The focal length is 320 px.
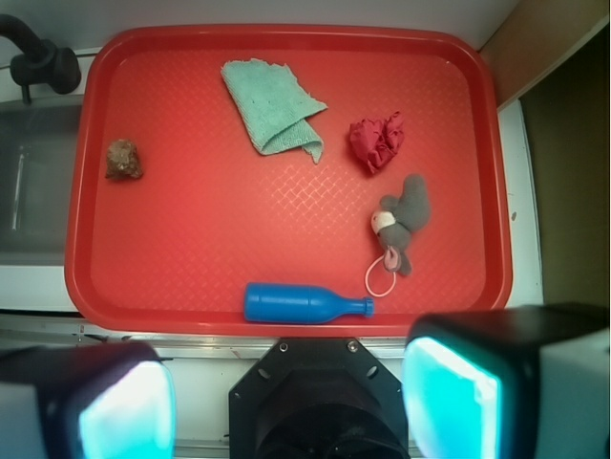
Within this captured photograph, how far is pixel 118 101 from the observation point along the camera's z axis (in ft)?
0.969

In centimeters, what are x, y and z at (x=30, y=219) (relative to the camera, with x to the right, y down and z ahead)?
(-26.4, -1.5, 30.1)

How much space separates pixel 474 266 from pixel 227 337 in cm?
23.0

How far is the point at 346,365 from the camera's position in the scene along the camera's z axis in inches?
9.96

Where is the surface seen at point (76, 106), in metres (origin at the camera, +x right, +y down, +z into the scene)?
(-0.217, -0.130, 0.304)

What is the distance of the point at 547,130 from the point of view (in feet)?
0.890

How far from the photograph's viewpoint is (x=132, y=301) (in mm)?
277

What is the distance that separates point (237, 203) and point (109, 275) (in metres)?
0.133

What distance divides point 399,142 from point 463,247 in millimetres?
113

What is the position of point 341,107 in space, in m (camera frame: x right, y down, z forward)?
(0.048, -0.120, 0.295)

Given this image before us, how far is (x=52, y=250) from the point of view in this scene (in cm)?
29.8

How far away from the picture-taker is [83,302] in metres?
0.264

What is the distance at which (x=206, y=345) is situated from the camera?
0.893ft

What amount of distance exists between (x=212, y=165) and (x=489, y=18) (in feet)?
0.960

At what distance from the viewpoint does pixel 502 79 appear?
280 millimetres

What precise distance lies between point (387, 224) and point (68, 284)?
27.9 cm

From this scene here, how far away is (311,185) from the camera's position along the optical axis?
0.943 ft

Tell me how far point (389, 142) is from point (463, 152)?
88 mm
